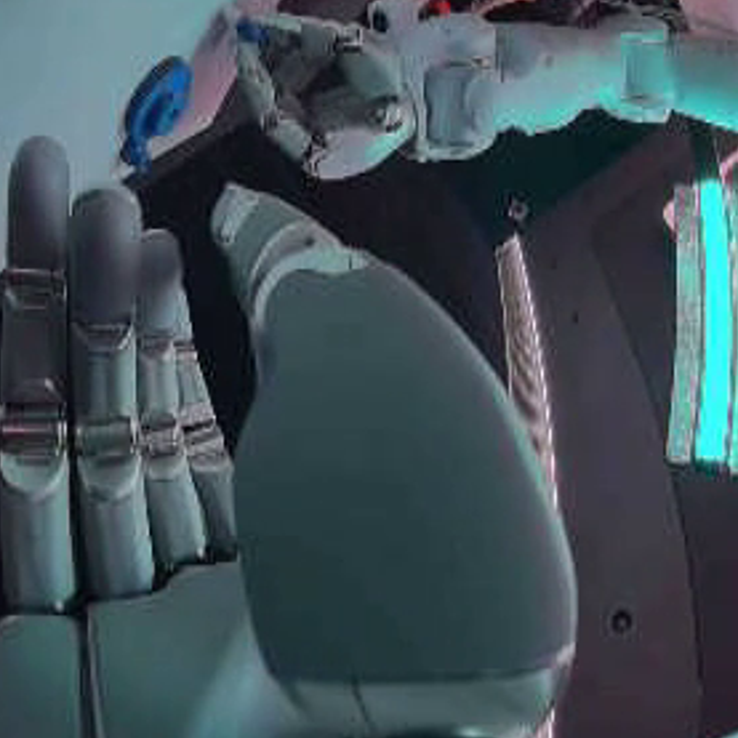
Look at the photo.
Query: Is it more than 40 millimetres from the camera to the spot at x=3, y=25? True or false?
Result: True.
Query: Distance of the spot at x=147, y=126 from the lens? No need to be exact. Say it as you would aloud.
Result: Two hundred millimetres.
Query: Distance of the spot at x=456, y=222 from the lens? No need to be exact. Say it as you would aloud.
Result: Two thousand four hundred sixteen millimetres.
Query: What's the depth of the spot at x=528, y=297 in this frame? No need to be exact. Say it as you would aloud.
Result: Two thousand five hundred twenty-two millimetres.
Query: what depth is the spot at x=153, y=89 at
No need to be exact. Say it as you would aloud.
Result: One hundred eighty-one millimetres.
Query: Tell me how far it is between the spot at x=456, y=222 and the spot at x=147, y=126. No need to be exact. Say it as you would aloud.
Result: Two thousand four hundred thirty-seven millimetres.
